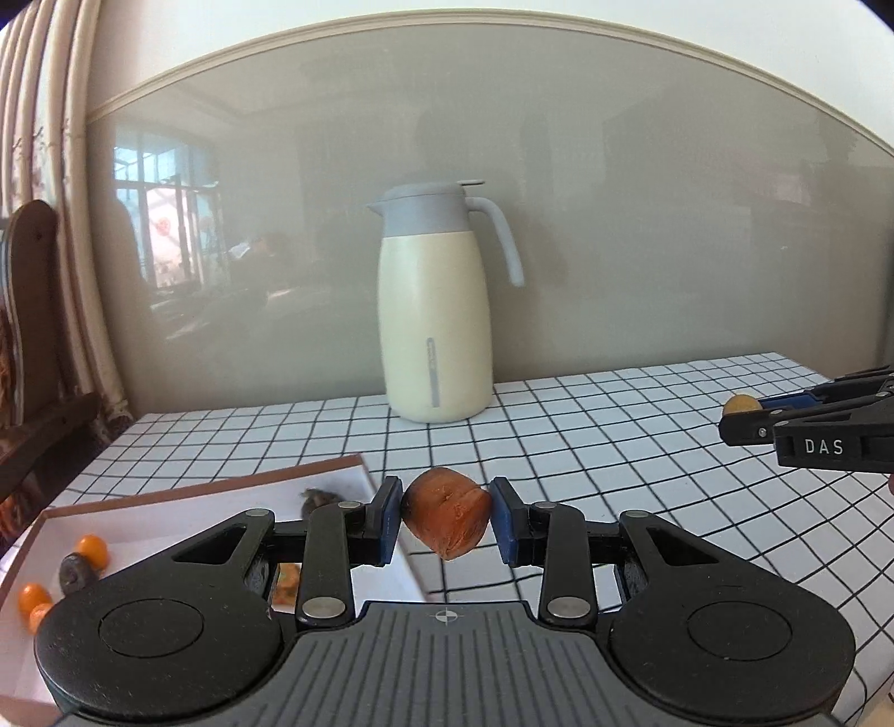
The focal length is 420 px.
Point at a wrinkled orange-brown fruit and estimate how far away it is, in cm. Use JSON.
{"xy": [447, 537], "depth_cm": 12.8}
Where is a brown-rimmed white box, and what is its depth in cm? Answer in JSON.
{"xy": [224, 487], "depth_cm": 30.9}
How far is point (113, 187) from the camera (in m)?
0.469
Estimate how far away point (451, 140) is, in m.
0.507
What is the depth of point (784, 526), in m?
0.250
